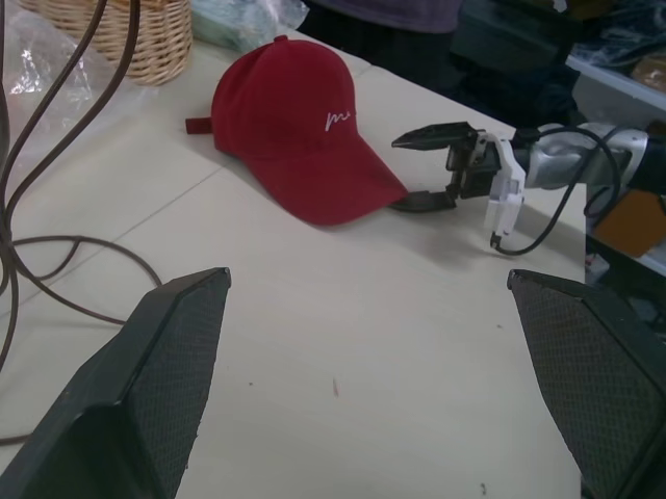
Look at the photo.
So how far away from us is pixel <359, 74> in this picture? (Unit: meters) The depth is 0.658 m.
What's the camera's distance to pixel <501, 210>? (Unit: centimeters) Around 35.4 cm.
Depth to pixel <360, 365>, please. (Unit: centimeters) Around 28.8 cm.
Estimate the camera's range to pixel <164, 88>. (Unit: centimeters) Pixel <164, 88> sits about 47.3 cm away.
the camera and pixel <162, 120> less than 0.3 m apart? no
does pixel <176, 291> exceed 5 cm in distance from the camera yes
